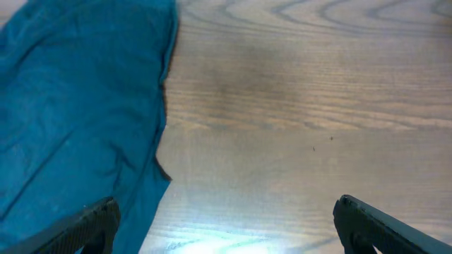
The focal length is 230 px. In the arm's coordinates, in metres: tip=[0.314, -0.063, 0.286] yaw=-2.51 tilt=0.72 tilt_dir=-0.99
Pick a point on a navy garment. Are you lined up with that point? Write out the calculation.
Navy garment: pixel (87, 48)
Where the gripper would land if it went straight down: (219, 193)
Offset right in the image ≈ -0.213 m
Offset up in the image ≈ 0.218 m
Image right, in the arm's axes = (cos(yaw), sin(yaw)) = (cos(-2.51), sin(-2.51)) = (-0.807, -0.590)
Image up, in the arm's axes = (-sin(yaw), cos(yaw)) = (0.590, -0.807)
Move = offset right × image right + offset up × image up = -0.213 × (-0.807, -0.590) + 0.218 × (0.590, -0.807) = (0.301, -0.050) m
Goal = tip + move = (0.314, -0.063) + (0.301, -0.050) = (0.615, -0.113) m
Length of the move = √(0.301² + (-0.050)²) = 0.305 m
Lined up (within 0.02 m)? 0.305 ≥ 0.02, so no
